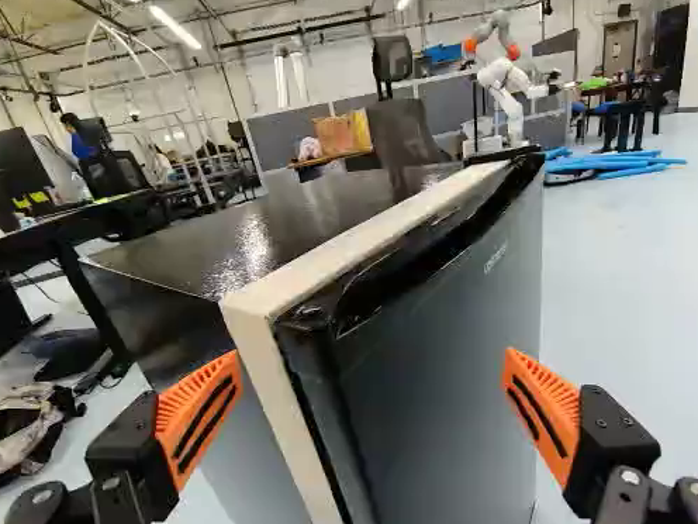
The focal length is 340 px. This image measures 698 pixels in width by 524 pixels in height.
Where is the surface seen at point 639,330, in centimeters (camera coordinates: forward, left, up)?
(117.3, -109.9, -25.8)

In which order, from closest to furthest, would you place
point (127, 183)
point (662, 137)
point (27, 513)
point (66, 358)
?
1. point (27, 513)
2. point (66, 358)
3. point (127, 183)
4. point (662, 137)

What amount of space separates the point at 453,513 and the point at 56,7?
26.636 ft

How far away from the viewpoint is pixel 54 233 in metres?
1.506

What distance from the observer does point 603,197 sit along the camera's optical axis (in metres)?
2.628

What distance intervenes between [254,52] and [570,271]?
7372mm

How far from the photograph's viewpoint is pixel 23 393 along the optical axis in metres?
1.518

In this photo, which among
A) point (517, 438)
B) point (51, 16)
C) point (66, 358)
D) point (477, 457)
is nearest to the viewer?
point (477, 457)

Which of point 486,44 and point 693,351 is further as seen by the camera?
point 486,44

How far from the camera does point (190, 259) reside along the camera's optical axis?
31.2 centimetres

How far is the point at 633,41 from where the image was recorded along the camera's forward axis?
252.23 inches

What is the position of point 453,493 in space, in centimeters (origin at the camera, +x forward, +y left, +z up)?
(30.4, -10.2, -22.5)

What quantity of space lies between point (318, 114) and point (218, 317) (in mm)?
3549

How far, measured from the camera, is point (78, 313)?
9.334 ft

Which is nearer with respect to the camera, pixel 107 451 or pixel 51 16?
pixel 107 451

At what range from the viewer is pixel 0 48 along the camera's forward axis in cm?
540.1

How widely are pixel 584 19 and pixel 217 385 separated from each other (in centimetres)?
928.0

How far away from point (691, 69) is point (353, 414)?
8937 millimetres

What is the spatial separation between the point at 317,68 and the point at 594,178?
581.6cm

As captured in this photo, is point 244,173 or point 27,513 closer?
point 27,513

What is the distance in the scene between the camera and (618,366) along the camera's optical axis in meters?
1.035

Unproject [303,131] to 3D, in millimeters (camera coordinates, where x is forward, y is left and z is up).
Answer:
(3460, 443, 1280)

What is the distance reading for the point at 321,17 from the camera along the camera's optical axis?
6826 millimetres
